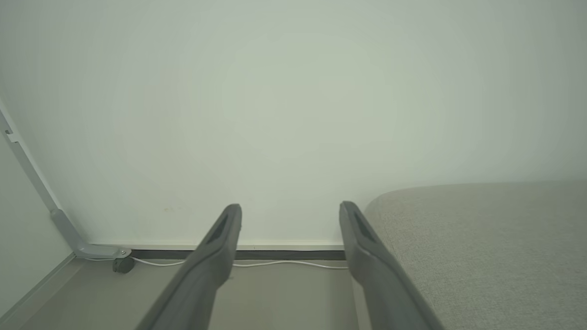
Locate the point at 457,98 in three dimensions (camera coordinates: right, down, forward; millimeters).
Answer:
(365, -147, 564)

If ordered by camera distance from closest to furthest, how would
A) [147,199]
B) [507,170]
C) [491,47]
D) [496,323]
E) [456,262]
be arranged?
[496,323], [456,262], [491,47], [507,170], [147,199]

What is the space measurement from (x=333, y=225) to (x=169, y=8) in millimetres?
679

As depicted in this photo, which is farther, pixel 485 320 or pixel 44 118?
pixel 44 118

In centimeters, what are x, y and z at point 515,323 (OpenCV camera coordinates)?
(21.7, 15.4, 22.0)

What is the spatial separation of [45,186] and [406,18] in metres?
1.105

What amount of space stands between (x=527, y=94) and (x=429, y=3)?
0.301 m

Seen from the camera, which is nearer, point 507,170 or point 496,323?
point 496,323

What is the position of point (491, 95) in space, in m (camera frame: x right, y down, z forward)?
(0.435, -0.154, 0.554)

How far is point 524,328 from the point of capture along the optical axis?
21.4 cm

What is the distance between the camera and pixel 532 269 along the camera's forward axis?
268 mm

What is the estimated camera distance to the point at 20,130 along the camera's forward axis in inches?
26.09

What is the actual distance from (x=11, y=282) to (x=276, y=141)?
2.801ft

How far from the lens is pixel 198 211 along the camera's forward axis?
29.79 inches

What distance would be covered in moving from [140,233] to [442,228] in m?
0.898

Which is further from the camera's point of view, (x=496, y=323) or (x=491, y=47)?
(x=491, y=47)

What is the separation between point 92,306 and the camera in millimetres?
667

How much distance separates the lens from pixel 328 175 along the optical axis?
2.200 feet

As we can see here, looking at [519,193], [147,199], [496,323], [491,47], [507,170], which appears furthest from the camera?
[147,199]

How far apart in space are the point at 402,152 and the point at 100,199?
0.922 m

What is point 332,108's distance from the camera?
59.3 centimetres

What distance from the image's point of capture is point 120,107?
0.625 m

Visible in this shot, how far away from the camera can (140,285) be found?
2.421 feet
